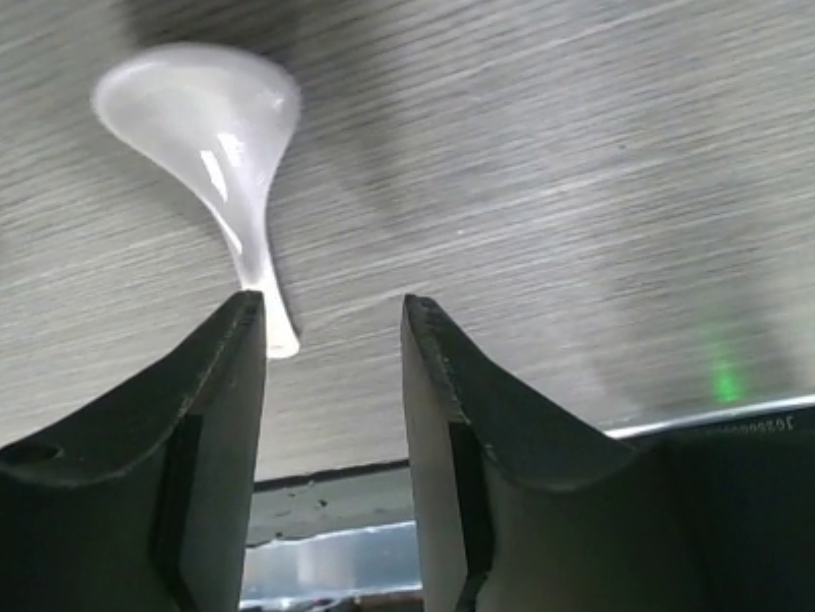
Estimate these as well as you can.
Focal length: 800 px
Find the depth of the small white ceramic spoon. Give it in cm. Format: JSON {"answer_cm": 11.2}
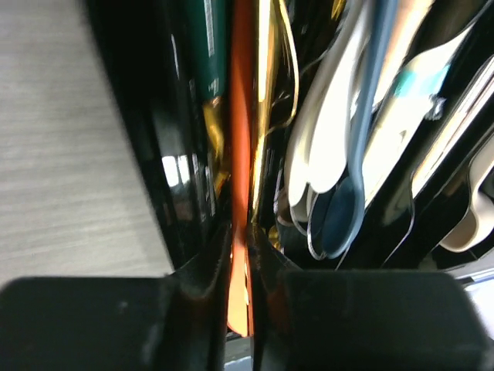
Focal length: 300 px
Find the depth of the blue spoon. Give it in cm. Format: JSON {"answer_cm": 14.4}
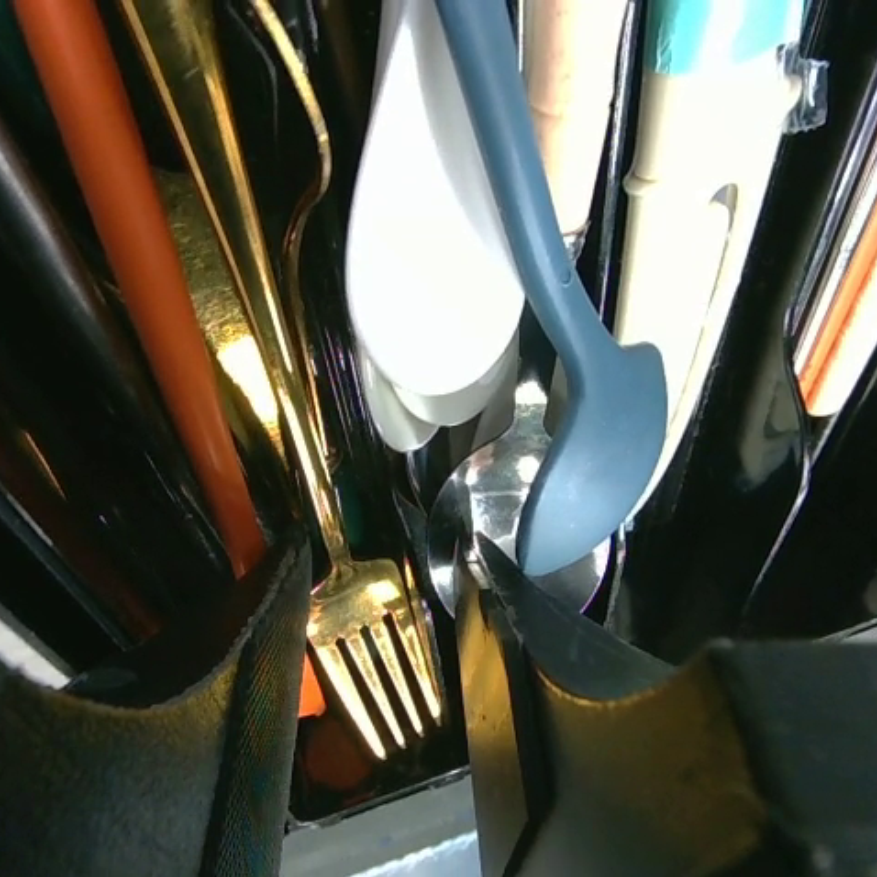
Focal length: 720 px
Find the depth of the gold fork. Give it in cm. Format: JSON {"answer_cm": 8.7}
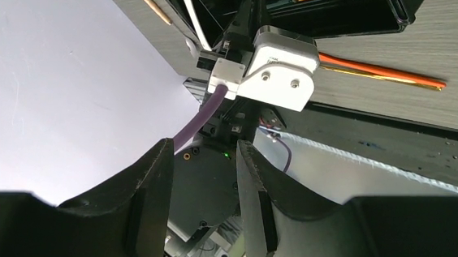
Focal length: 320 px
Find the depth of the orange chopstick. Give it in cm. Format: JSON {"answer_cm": 36.0}
